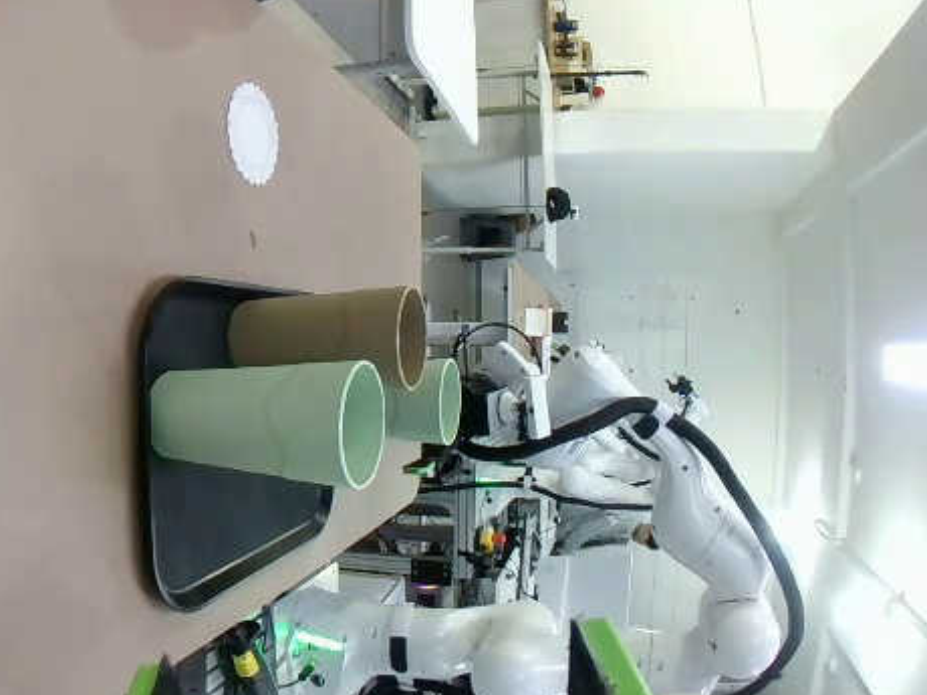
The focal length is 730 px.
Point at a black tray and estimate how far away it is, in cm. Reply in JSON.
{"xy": [218, 524], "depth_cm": 60.6}
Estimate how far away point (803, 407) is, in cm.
415.7
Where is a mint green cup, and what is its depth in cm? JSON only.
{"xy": [424, 413], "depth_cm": 63.9}
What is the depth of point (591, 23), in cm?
388.1
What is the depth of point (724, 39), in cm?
360.2
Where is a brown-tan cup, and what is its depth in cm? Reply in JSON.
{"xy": [357, 325], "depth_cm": 55.9}
